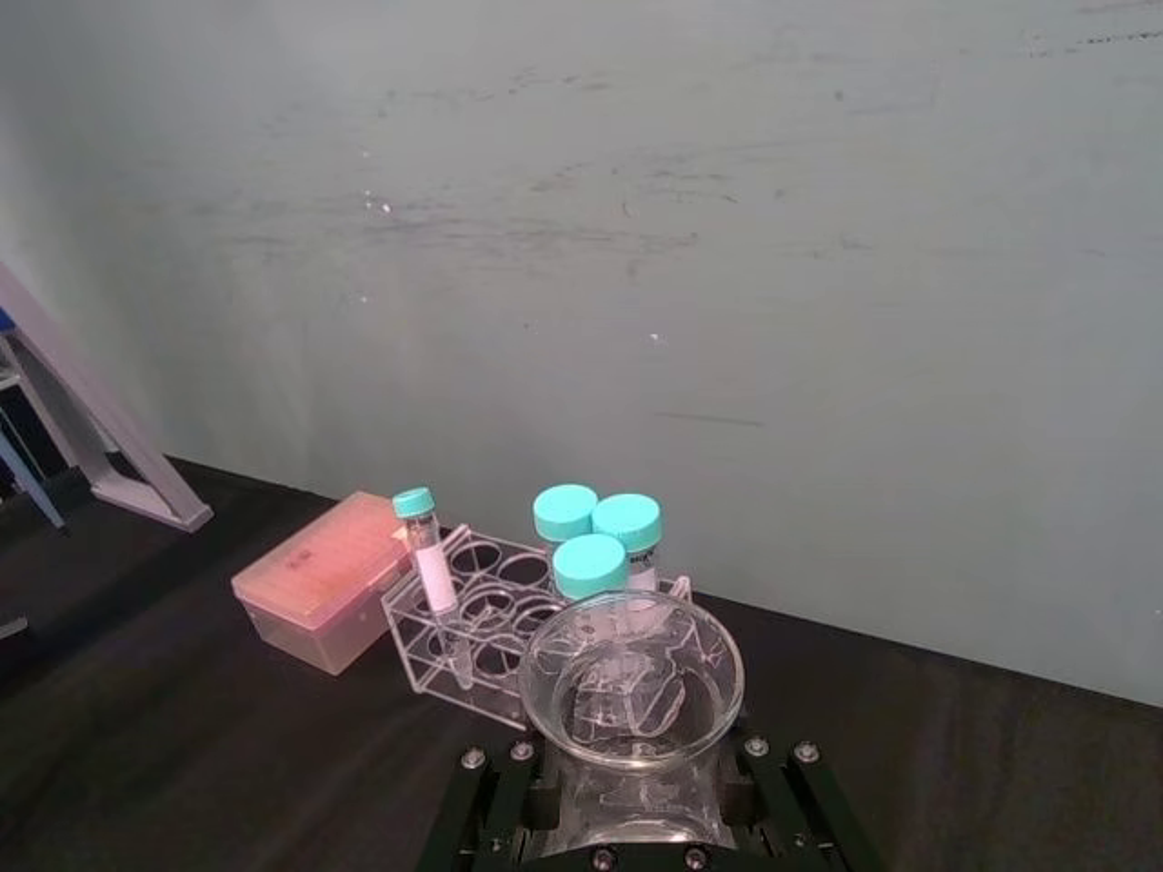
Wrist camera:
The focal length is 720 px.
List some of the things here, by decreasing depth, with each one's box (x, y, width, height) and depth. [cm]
- pink plastic box: [233, 492, 178, 184], 43.9 cm
- tube with teal cap: [393, 487, 79, 203], 38.9 cm
- tube with teal cap: [532, 483, 66, 78], 35.9 cm
- tube with teal cap: [592, 494, 71, 96], 34.3 cm
- tube with teal cap: [552, 534, 77, 67], 32.1 cm

